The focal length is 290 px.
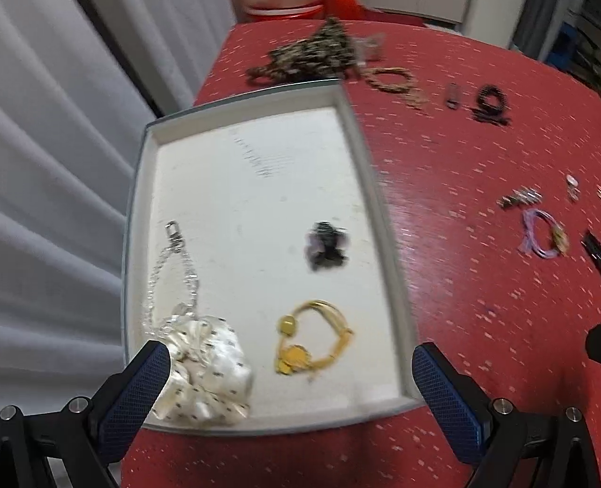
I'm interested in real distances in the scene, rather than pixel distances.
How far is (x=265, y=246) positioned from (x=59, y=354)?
1.135 ft

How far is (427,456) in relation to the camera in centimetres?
16.5

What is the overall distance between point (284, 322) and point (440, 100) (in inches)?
11.83

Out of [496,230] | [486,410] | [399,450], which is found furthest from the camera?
[496,230]

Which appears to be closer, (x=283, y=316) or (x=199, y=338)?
(x=199, y=338)

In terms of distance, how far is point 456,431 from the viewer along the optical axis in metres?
0.065

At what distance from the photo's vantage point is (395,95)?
293 millimetres

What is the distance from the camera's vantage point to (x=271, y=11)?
84.2 cm

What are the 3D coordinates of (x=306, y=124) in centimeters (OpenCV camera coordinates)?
(0.6, -12.2, 27.9)

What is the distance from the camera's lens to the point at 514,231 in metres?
0.223

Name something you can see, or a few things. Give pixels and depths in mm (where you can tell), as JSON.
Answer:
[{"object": "white curtain", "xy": [4, 173]}, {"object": "dark purple clip", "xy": [325, 247], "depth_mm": 209}, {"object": "dotted white scrunchie", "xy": [206, 376], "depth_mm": 168}, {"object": "white tray", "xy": [249, 136], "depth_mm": 279}, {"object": "yellow hair tie", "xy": [310, 338]}, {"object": "clear bead chain", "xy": [174, 267]}]

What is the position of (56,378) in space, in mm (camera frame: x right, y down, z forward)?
(-386, 210, 301)

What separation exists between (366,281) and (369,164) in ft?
0.301

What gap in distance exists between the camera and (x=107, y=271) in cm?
40.2

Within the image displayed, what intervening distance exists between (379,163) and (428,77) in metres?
0.173

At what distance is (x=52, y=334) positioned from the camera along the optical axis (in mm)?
285

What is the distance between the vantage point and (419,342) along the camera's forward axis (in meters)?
0.200

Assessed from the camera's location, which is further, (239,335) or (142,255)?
(142,255)
